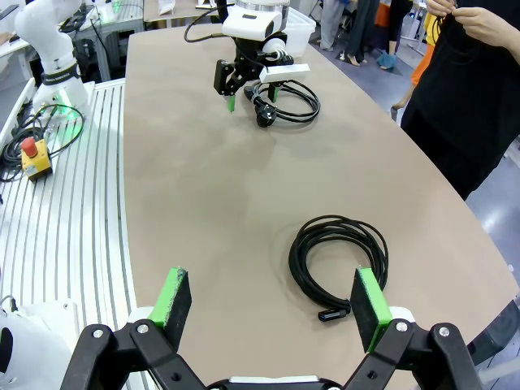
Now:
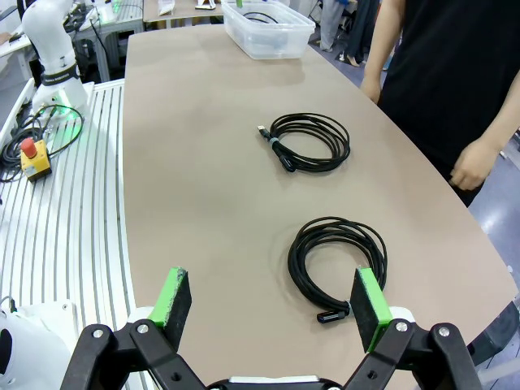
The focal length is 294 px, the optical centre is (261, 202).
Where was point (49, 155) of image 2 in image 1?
[50, 154]
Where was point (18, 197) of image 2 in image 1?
[19, 196]
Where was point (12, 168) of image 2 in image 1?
[13, 168]
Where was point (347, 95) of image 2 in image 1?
[347, 94]
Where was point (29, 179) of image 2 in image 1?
[30, 178]
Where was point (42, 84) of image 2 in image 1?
[43, 84]
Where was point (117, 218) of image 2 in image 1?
[118, 217]
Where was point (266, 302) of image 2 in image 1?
[268, 301]
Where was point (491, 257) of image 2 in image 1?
[492, 255]
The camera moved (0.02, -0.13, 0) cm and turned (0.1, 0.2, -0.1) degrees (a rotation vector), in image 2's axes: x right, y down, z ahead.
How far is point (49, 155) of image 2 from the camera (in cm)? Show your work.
In image 1: (50, 154)
Lens distortion: too large to triangulate
Depth by eye ≈ 65.7 cm
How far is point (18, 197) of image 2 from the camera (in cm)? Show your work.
In image 1: (19, 196)
Lens distortion: too large to triangulate
Depth by eye ≈ 56.3 cm
